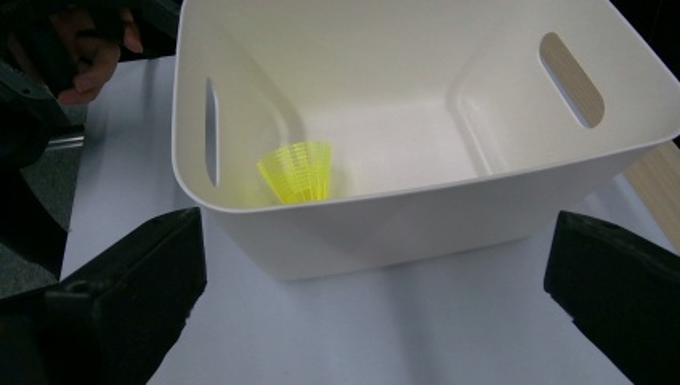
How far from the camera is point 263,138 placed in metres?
0.33

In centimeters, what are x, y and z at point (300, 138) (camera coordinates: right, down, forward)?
(-3.8, -5.2, 34.2)

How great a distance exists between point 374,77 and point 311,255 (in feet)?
0.63

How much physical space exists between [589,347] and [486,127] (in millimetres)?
201

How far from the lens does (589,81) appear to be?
38.0cm

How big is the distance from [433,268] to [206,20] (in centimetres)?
25.2

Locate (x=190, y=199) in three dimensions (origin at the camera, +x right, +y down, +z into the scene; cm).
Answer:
(-13.6, 0.7, 31.6)

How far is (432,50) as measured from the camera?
317 millimetres

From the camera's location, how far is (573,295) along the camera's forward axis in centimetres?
8.0

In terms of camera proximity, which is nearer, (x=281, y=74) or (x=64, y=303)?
(x=64, y=303)

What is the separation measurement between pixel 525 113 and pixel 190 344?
32.4 centimetres

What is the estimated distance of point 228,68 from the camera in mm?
268

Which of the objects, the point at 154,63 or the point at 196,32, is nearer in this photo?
the point at 196,32

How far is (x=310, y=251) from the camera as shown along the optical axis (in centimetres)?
21.0

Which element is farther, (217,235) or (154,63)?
(154,63)

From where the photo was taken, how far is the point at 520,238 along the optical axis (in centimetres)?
28.2

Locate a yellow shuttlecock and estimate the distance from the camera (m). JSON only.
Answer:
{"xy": [297, 170], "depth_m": 0.273}

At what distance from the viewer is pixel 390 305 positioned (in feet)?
0.89
